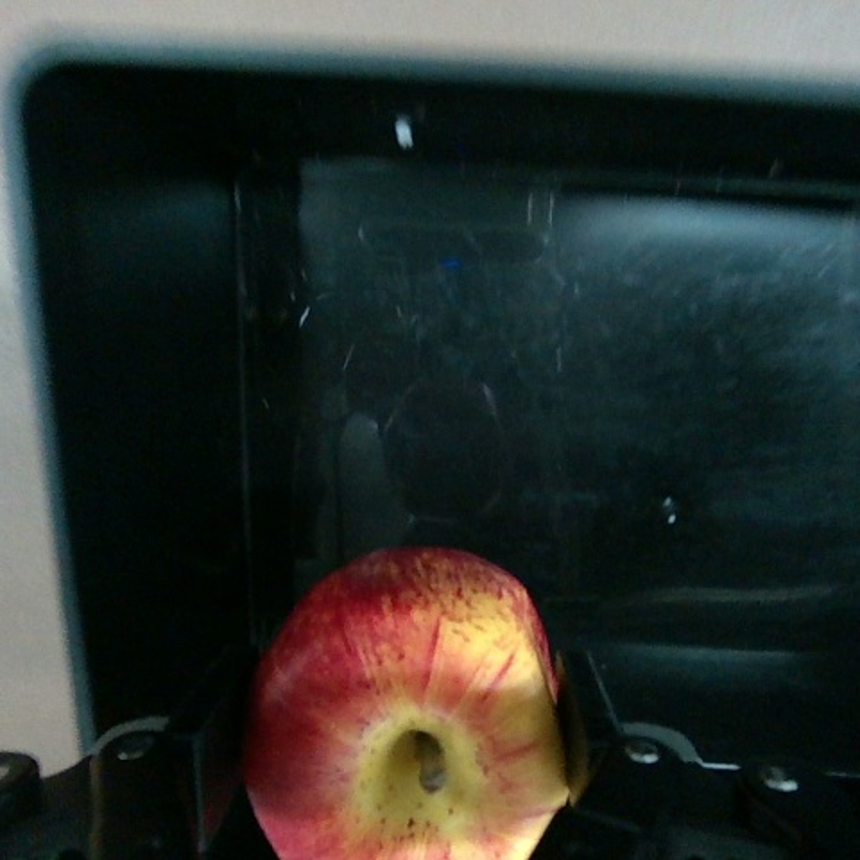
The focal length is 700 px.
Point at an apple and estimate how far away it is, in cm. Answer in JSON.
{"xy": [402, 730], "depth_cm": 12.9}
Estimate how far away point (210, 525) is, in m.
0.220
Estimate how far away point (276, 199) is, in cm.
21.8
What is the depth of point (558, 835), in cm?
8.5
